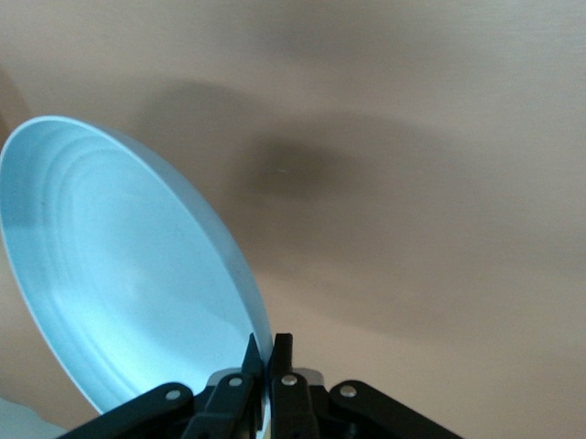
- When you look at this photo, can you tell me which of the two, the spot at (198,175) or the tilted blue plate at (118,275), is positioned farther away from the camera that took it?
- the spot at (198,175)
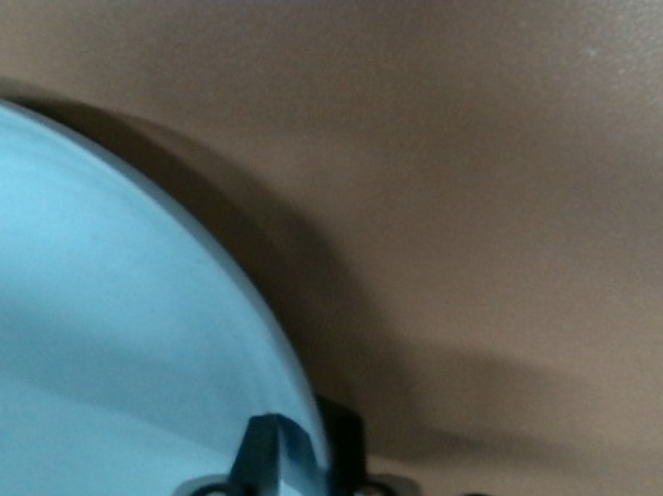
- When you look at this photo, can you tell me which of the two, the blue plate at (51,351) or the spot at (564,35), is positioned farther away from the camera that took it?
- the blue plate at (51,351)
